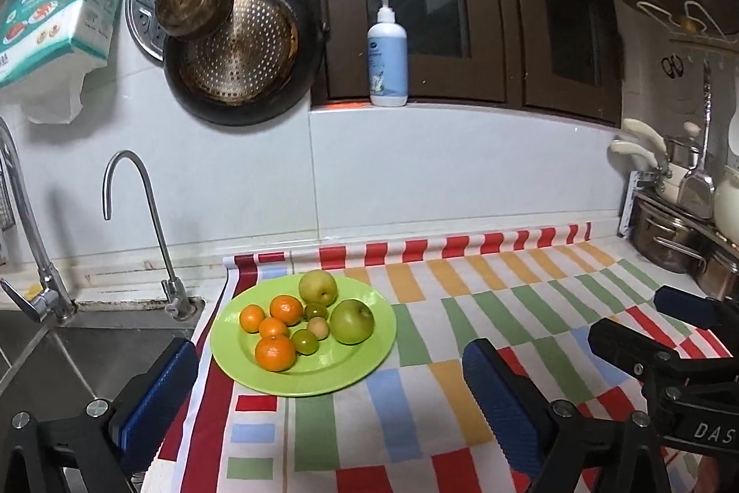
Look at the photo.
### In three-dimensional space, how far apart are the lime green plate located at (335,367) and the orange located at (277,350)? (in millimeters) No need to be exact. Use a full sentence.
As the crow flies, the lime green plate located at (335,367) to the orange located at (277,350) is 62 mm.

### Report the depth value at the apple located at (353,319). (in millimeters) No need to be exact. Use a full sentence.
Judging by eye, the apple located at (353,319) is 334 mm from the camera.

### To pick up the apple located at (353,319), how wide is it across? (in millimeters) No need to be exact. Use a full sentence.
The span of the apple located at (353,319) from edge to edge is 49 mm.

### Checking: how far is the apple located at (353,319) from the bottle located at (387,38)? (in millimeters) No need to be exact. Reply in plain English.
Straight-line distance, the apple located at (353,319) to the bottle located at (387,38): 390 mm.

